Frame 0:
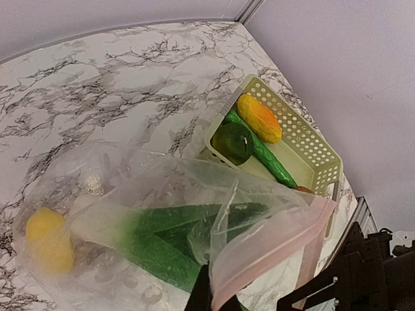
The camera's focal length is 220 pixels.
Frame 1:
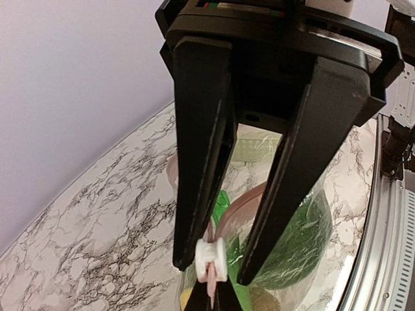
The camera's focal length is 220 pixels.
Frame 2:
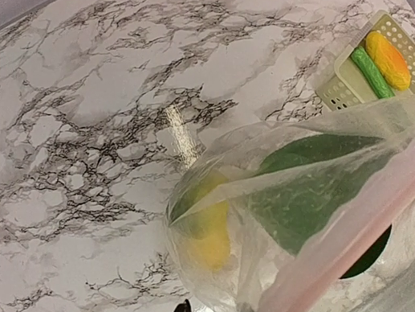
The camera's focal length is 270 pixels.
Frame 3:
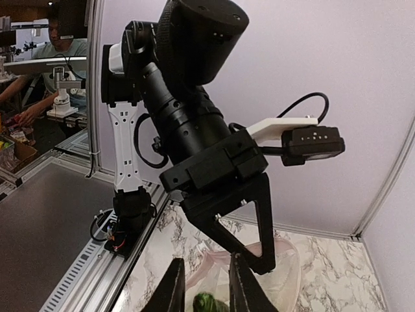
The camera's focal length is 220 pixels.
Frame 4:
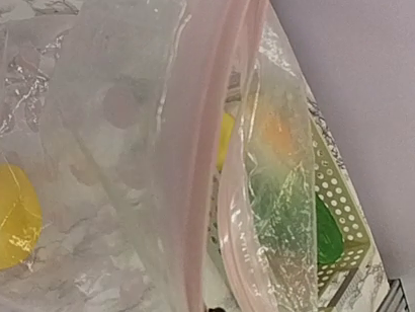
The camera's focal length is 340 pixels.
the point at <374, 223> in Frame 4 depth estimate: 64.6 cm
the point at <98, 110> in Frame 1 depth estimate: 58.7 cm
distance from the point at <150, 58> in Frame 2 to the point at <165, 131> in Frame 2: 11.7 cm
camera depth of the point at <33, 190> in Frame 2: 34.3 cm
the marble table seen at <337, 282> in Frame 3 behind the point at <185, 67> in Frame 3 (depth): 32.0 cm
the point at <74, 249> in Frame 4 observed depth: 28.1 cm
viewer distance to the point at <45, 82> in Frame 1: 42.6 cm
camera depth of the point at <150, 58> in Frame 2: 38.9 cm
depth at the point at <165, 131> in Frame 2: 37.4 cm
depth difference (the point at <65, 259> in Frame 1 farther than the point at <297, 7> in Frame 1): 32.5 cm
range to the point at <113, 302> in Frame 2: 33.0 cm
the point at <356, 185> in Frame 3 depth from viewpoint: 61.9 cm
